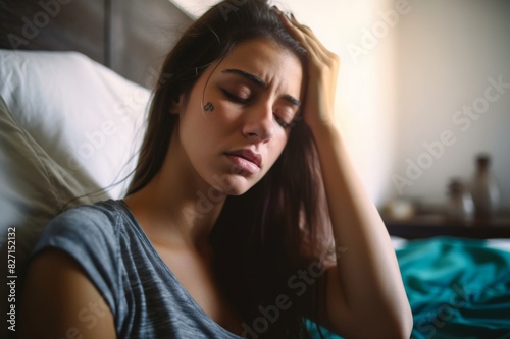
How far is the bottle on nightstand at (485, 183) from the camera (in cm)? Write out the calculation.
Edge pixels: (480, 153), (489, 219)
Real size ≈ 36.5 cm
Size in pixels = √((489 - 480)² + (219 - 153)²) = 67 px
Focal length ≈ 400 px
Distance = focal length · real size / size in pixels = 400 · 36.5 / 67 = 217.9 cm
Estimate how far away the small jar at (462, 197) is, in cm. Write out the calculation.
Edge pixels: (459, 179), (458, 220)
Real size ≈ 21.4 cm
Size in pixels = √((459 - 458)² + (220 - 179)²) = 41 px
Distance = focal length · real size / size in pixels = 400 · 21.4 / 41 = 208.8 cm
